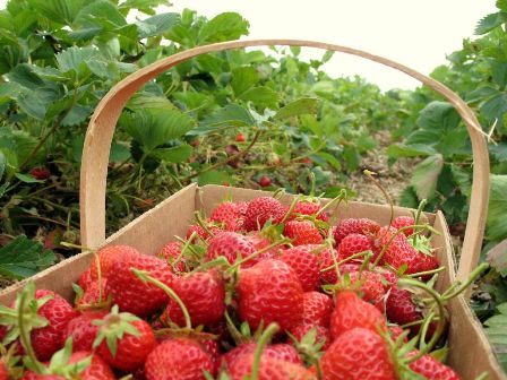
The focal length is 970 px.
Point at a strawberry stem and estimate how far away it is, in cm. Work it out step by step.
Position in the image: (27, 331)
Edge pixels: (25, 286), (39, 373)
Apparent size = sqrt((39 - 25)**2 + (373 - 286)**2) = 88 px
True size ~ 3.5 cm
Distance from the camera = focal length * true size / apparent size = 970 * 3.5 / 88 = 38.6 cm
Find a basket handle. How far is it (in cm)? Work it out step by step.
Position in the image: (152, 70)
Edge pixels: (87, 135), (484, 152)
Apparent size = sqrt((484 - 87)**2 + (152 - 135)**2) = 397 px
True size ~ 21.6 cm
Distance from the camera = focal length * true size / apparent size = 970 * 21.6 / 397 = 52.8 cm
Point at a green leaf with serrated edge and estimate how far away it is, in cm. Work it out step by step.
Position in the image: (156, 126)
Edge pixels: (120, 124), (194, 124)
Apparent size = 194 - 120 = 74 px
True size ~ 5.0 cm
Distance from the camera = focal length * true size / apparent size = 970 * 5.0 / 74 = 65.5 cm
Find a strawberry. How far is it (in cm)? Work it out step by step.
Position in the image: (267, 352)
Edge pixels: (222, 355), (297, 352)
Apparent size = sqrt((297 - 222)**2 + (355 - 352)**2) = 75 px
True size ~ 3.1 cm
Distance from the camera = focal length * true size / apparent size = 970 * 3.1 / 75 = 40.1 cm
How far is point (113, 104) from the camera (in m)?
0.529
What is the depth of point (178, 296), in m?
0.418
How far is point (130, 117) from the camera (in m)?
0.658
